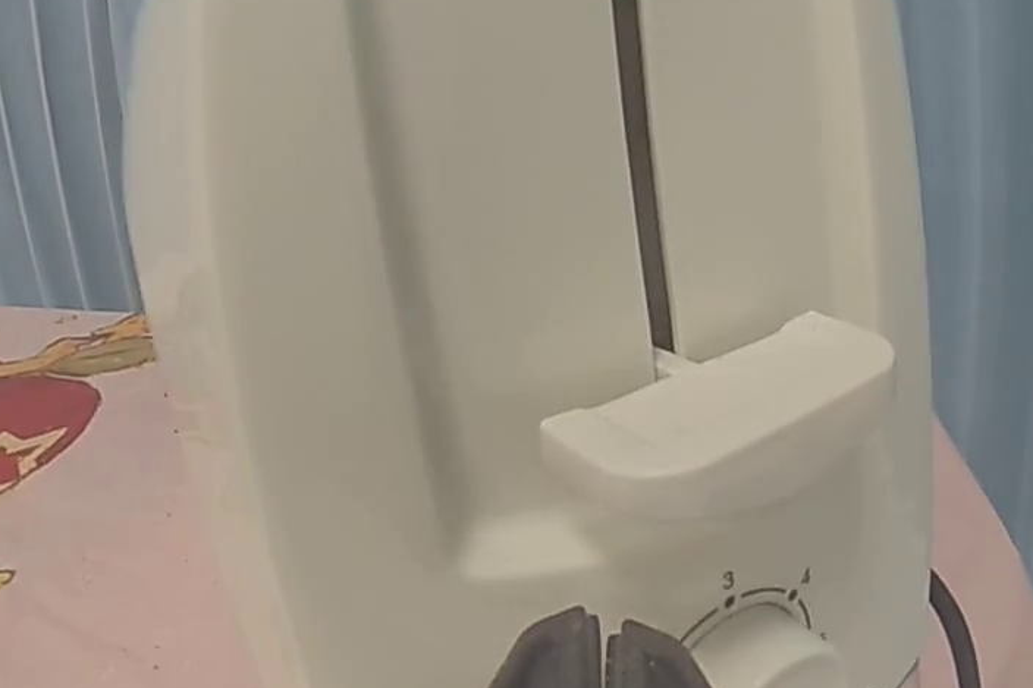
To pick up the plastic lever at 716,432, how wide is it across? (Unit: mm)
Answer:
21mm
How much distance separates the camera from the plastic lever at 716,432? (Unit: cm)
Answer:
9.6cm
